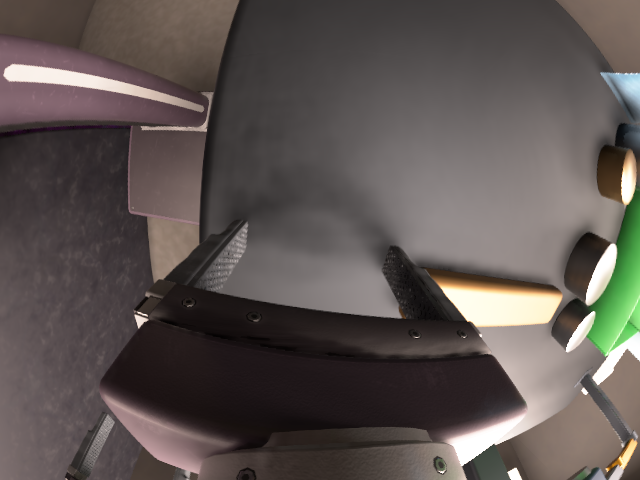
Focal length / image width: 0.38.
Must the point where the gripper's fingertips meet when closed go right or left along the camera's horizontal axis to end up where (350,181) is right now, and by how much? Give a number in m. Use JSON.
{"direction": "right", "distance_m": 0.023}

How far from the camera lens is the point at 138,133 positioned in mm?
602

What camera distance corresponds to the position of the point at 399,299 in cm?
15.1

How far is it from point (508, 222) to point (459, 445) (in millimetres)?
216

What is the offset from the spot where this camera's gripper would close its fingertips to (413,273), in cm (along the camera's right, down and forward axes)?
(6.0, 1.5, -4.3)

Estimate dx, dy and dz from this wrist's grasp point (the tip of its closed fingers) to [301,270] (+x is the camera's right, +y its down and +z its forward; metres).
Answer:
(-0.013, 0.018, 0.005)

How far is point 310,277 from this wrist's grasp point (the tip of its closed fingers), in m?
0.03

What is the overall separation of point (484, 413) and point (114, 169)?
105.7cm

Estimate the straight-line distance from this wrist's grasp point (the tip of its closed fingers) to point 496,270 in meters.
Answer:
0.18

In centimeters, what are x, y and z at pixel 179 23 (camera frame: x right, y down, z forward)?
(-62.1, -95.7, 63.2)

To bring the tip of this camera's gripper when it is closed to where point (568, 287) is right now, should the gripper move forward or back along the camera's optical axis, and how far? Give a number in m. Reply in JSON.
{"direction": "forward", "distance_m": 0.020}

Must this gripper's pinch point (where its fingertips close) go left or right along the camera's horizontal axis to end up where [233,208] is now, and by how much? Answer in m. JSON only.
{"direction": "left", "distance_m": 0.063}

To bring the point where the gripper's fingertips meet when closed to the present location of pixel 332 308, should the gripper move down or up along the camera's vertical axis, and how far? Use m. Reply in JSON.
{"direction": "down", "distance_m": 0.054}

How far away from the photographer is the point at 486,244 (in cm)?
18.8

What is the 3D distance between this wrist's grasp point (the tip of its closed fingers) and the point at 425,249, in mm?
89

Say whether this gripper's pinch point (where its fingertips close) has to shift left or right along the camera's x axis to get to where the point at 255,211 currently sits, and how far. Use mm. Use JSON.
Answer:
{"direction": "left", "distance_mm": 46}

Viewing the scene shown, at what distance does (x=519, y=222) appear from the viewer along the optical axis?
0.18 metres

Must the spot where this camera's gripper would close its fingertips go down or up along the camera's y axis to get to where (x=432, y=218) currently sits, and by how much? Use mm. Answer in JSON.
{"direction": "up", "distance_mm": 23}

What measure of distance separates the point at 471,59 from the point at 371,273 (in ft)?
0.66

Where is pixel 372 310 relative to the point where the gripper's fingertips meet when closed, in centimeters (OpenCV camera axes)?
(4.9, 5.8, 2.2)
